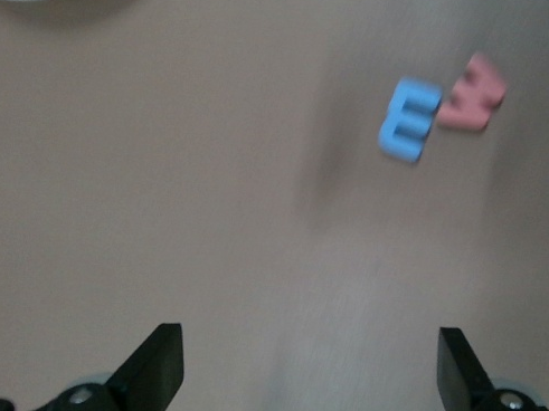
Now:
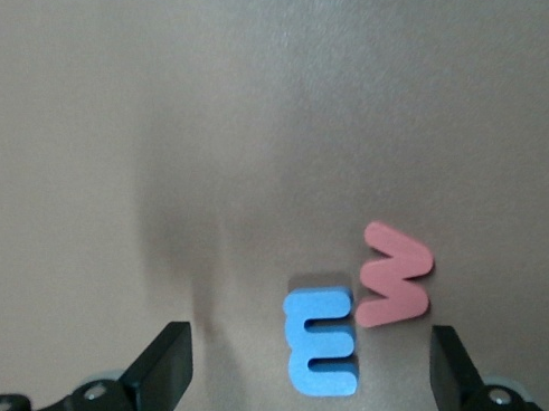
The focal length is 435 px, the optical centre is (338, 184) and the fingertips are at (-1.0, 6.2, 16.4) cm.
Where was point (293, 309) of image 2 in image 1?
[400, 92]
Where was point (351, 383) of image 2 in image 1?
[415, 155]
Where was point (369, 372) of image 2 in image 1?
[430, 153]
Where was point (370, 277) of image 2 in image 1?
[457, 94]
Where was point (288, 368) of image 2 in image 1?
[380, 128]
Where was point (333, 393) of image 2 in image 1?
[401, 156]
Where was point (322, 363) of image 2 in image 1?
[403, 135]
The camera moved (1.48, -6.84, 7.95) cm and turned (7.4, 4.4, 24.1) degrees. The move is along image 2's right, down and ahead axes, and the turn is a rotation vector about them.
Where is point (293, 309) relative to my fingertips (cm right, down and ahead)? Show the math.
In image 1: (400, 92)
Lens distortion: small
With the camera's turn undone = (400, 92) rotated by (-7.4, -4.4, -24.1) degrees = (336, 138)
Shift in y = 138 - 309 = -171 px
Pixels from centre = 138 - 184 = -46 px
Depth = (focal length * move down - pixels from centre * move ahead) / shift = (435 * (-6.84) - (-46) * 7.95) / (-171) = (-2975.4 - (-365.7)) / (-171) = -2609.7 / (-171) = 15.3 cm
Right of the camera = (x - centre x) * depth / focal length = (293 - 338) * 15.3 / 435 = -1.6 cm
Down from the camera = (y - centre y) * depth / focal length = (309 - 184) * 15.3 / 435 = 4.4 cm
From the fingertips = (right, down, depth) - fingertips = (-1.6, 4.4, 15.3) - (-1.0, 6.2, 16.4) = (-0.6, -1.8, -1.1) cm
Between the fingers? no
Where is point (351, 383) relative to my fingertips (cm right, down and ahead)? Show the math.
In image 1: (415, 155)
Lens distortion: small
With the camera's turn undone = (415, 155) rotated by (-7.4, -4.4, -24.1) degrees = (375, 188)
Shift in y = 188 - 383 = -195 px
Pixels from centre = 188 - 184 = 4 px
Depth = (focal length * move down - pixels from centre * move ahead) / shift = (435 * (-6.84) - 4 * 7.95) / (-195) = (-2975.4 - 31.8) / (-195) = -3007.2 / (-195) = 15.4 cm
Right of the camera = (x - centre x) * depth / focal length = (351 - 338) * 15.4 / 435 = 0.5 cm
Down from the camera = (y - centre y) * depth / focal length = (383 - 184) * 15.4 / 435 = 7.0 cm
From the fingertips = (right, down, depth) - fingertips = (0.5, 7.0, 15.4) - (-1.0, 6.2, 16.4) = (1.5, 0.8, -1.0) cm
Between the fingers? yes
